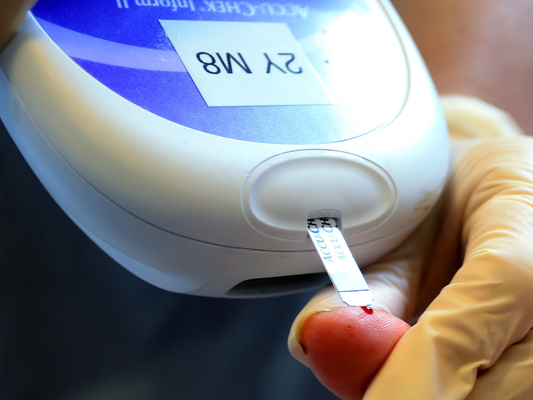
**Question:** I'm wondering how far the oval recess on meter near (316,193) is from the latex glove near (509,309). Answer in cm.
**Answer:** 4.9

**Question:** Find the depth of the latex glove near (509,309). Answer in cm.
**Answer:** 19.5

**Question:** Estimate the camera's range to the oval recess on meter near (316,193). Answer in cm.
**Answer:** 20.1

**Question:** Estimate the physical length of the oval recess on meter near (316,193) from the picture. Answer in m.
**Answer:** 0.034

